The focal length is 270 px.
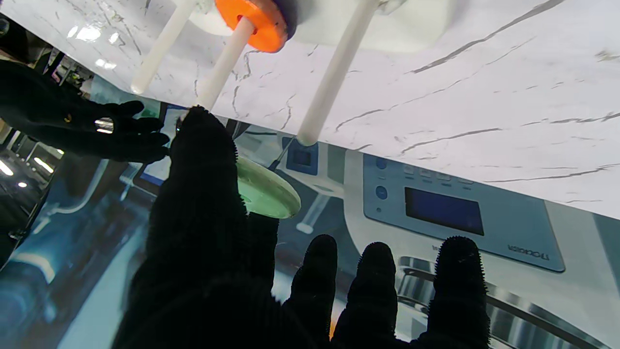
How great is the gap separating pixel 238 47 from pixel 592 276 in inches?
21.37

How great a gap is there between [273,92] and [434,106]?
7.44 inches

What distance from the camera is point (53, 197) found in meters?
0.959

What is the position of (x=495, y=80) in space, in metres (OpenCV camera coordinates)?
(0.123, -0.064, 0.165)

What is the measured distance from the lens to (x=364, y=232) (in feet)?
1.703

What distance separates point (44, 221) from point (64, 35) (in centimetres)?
74.1

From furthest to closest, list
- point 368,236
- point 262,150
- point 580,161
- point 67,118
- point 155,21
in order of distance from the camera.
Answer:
point 262,150 > point 368,236 > point 155,21 > point 67,118 > point 580,161

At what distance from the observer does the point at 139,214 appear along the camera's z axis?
2.579 ft

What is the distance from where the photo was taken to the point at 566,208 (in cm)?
41.5

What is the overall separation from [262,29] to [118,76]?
2.151ft

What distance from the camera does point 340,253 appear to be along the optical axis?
50.9 centimetres

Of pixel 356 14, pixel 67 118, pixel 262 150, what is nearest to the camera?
pixel 356 14

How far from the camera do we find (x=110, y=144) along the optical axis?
26.1 cm

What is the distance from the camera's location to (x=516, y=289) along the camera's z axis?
402mm

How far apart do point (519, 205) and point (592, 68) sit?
397 mm

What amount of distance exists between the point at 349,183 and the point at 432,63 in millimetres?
409

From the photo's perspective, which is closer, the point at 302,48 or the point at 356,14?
the point at 356,14

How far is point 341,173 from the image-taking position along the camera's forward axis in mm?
594

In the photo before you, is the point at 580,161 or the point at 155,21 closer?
the point at 580,161

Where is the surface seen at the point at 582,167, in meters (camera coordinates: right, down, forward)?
(0.219, -0.011, 0.201)

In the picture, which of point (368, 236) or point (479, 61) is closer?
point (479, 61)

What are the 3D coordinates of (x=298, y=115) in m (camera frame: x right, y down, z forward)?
(-0.002, -0.092, 0.362)

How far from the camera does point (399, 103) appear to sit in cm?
23.3
